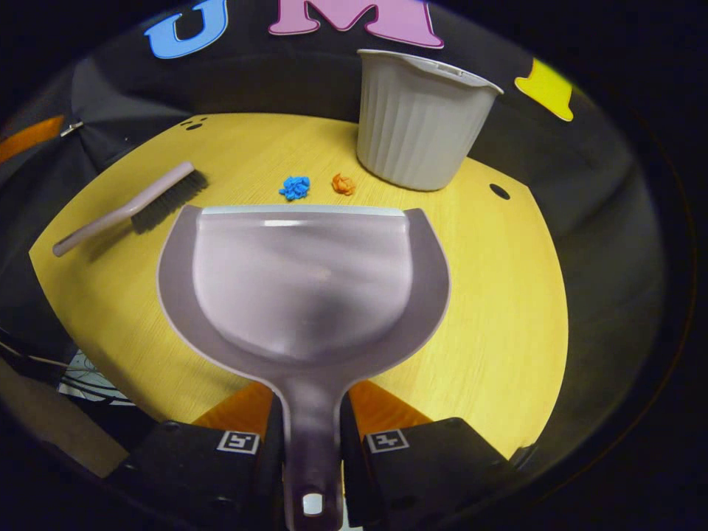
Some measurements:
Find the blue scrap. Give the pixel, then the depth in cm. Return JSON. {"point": [296, 186], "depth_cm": 32.0}
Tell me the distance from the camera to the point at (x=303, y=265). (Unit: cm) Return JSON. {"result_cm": 18.0}
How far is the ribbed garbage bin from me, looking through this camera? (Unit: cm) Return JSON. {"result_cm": 25.5}
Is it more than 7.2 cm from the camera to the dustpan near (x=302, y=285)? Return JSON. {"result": true}
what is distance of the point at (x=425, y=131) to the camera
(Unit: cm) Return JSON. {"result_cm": 26.9}
